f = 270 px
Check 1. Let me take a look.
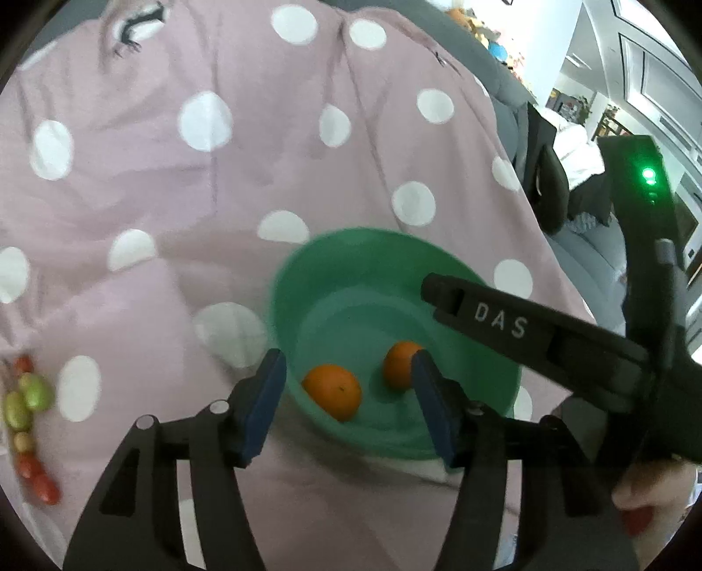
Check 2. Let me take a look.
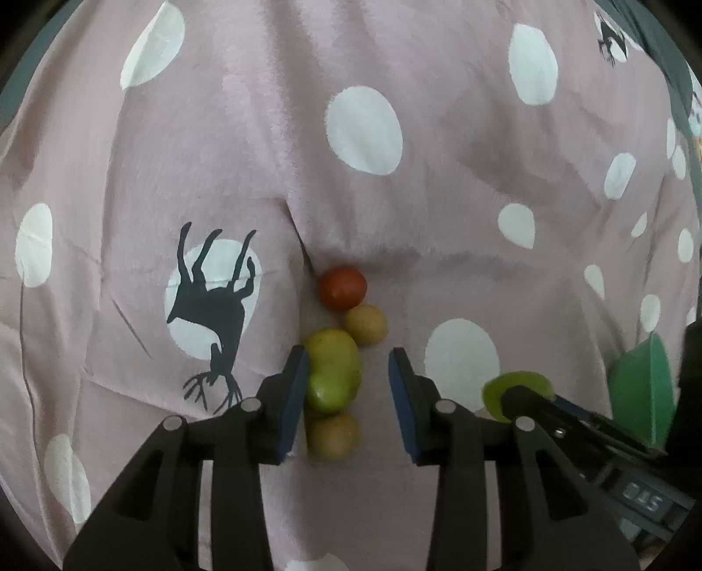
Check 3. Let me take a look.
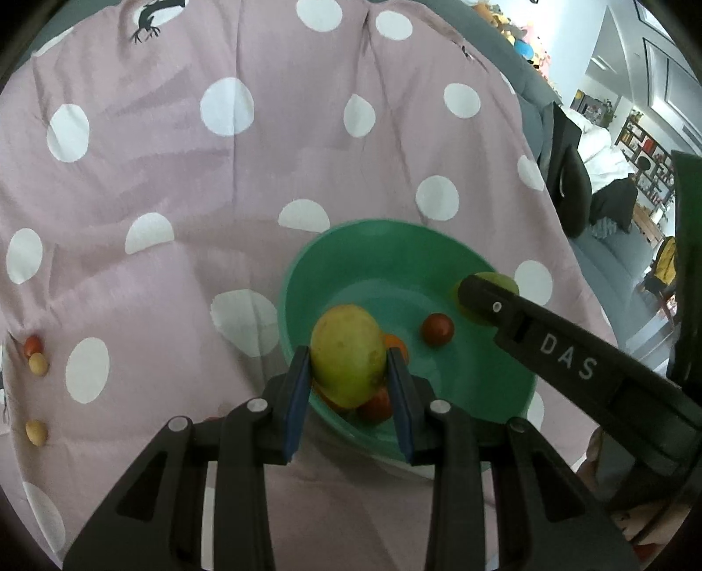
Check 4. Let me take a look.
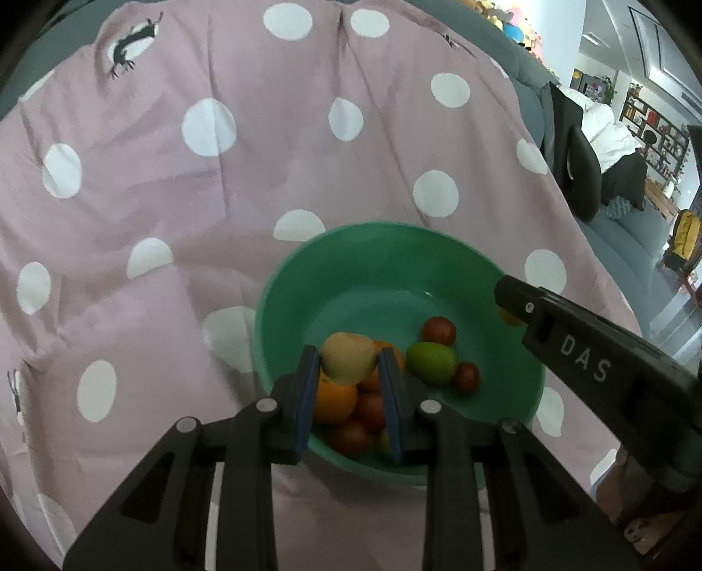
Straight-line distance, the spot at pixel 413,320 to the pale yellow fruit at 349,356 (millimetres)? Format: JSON {"estimate_mm": 152}
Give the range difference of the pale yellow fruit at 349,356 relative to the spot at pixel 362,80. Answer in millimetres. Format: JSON {"estimate_mm": -205}
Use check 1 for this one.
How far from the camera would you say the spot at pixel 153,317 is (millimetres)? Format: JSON {"estimate_mm": 205}
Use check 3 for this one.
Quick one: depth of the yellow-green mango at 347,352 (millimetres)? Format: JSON {"estimate_mm": 105}
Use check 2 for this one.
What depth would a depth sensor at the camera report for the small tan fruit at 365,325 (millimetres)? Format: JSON {"estimate_mm": 150}
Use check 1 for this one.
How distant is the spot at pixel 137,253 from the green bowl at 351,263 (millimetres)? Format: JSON {"estimate_mm": 258}
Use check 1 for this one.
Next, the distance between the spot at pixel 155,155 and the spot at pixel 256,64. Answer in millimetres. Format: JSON {"estimate_mm": 155}
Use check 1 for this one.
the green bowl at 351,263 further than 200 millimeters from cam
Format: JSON {"estimate": true}
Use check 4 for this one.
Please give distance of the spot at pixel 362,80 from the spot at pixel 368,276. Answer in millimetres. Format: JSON {"estimate_mm": 309}
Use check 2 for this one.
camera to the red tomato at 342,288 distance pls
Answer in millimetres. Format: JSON {"estimate_mm": 158}
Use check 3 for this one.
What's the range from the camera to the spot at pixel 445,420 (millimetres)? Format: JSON {"estimate_mm": 70}
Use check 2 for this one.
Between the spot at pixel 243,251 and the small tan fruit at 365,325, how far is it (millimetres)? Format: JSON {"estimate_mm": 81}
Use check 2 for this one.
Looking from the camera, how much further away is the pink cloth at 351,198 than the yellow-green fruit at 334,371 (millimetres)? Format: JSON {"estimate_mm": 36}
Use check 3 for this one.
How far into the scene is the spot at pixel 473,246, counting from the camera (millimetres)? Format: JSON {"estimate_mm": 354}
